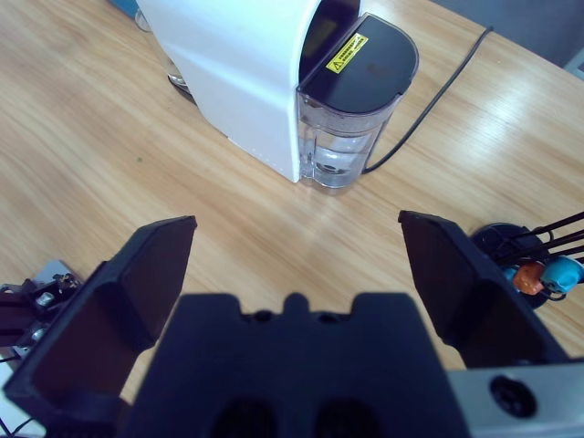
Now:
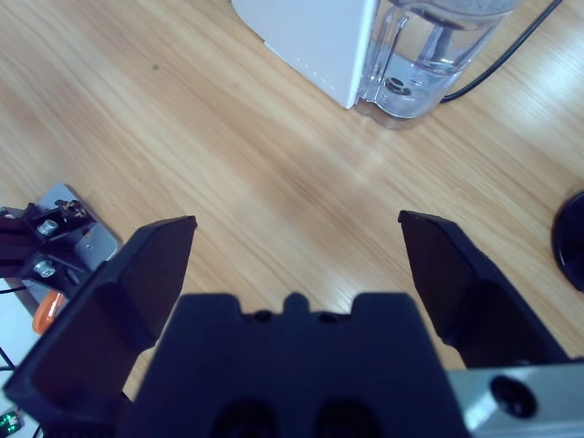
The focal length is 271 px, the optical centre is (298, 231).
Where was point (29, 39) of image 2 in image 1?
[26, 138]
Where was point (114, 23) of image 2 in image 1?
[104, 126]
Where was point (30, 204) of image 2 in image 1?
[27, 280]
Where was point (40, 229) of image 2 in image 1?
[38, 301]
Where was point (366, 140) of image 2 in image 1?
[312, 204]
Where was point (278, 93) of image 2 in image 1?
[241, 174]
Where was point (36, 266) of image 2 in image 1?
[34, 334]
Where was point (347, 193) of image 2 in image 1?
[301, 247]
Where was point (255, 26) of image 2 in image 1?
[219, 127]
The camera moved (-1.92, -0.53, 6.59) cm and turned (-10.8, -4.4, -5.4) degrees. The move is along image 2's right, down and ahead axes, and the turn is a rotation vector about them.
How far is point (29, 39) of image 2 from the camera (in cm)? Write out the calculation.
Match in image 1: (26, 138)
Lens distortion: too large to triangulate
Depth ≈ 33.4 cm
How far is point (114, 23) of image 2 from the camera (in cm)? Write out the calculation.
Match in image 1: (104, 126)
Lens distortion: too large to triangulate
Depth ≈ 32.5 cm
